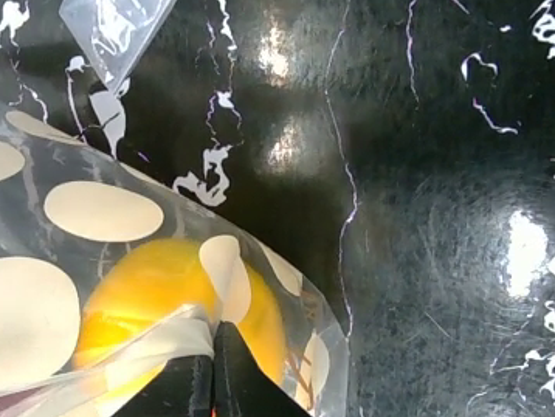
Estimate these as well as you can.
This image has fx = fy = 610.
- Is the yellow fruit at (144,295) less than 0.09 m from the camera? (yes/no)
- No
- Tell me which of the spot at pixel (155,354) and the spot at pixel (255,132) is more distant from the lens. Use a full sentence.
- As for the spot at pixel (155,354) and the spot at pixel (255,132), the farther away is the spot at pixel (255,132).
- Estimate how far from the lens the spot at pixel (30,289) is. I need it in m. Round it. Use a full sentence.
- The distance between the lens and the spot at pixel (30,289) is 0.13 m.
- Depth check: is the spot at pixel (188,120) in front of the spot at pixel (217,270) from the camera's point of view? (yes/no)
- No
